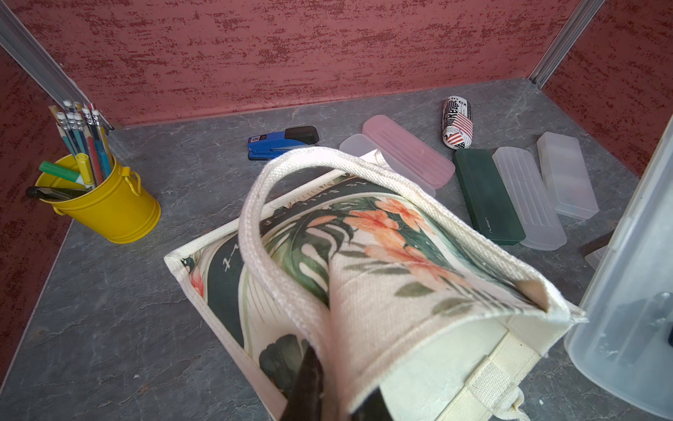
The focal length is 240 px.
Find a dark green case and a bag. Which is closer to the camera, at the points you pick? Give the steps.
Dark green case: at (491, 211), depth ~ 41.9 cm
Bag: at (389, 275), depth ~ 8.2 cm
Comparison: 8.2 < 41.9
Closer to the camera: bag
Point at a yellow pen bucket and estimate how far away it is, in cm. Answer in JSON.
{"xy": [117, 209], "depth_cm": 35.2}
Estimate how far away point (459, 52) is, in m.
0.61
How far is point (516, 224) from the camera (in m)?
0.41
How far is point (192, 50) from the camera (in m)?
0.49
